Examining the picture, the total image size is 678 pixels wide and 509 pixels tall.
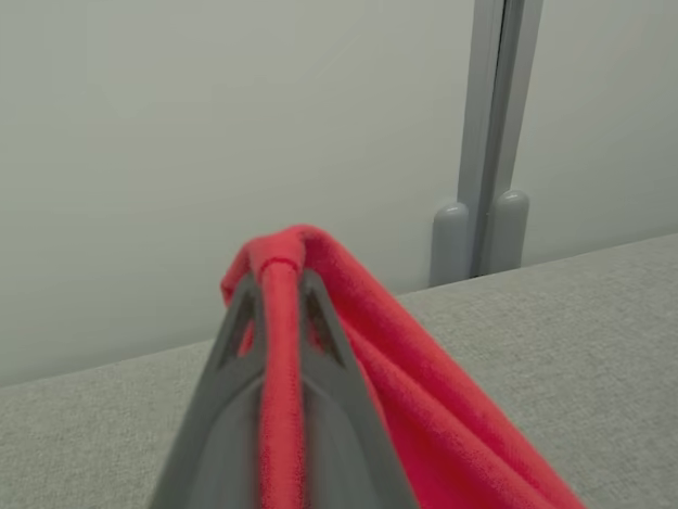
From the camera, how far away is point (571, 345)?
24.9 cm

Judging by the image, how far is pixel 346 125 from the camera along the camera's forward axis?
49.0cm

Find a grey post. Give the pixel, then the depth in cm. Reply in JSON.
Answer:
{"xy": [497, 91], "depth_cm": 54.0}

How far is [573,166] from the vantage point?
1.956 ft

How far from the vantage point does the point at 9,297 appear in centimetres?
49.7

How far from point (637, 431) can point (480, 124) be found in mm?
381

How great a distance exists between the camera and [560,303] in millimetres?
280

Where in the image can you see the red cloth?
(279,354)

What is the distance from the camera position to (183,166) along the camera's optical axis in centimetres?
47.0

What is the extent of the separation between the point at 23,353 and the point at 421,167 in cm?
46.2

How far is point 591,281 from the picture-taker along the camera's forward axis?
29.6 cm

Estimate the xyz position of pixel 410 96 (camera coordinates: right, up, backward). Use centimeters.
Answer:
(6.5, 14.5, -49.2)

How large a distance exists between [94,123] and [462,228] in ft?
1.255

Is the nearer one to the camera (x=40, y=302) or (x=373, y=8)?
(x=373, y=8)

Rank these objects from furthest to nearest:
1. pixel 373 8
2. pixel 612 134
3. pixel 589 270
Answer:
pixel 612 134 → pixel 373 8 → pixel 589 270

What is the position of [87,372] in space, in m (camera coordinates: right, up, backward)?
(-0.134, -0.063, -0.271)

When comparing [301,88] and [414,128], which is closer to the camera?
[301,88]

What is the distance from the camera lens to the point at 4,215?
17.74 inches

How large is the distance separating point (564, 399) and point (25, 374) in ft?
1.824
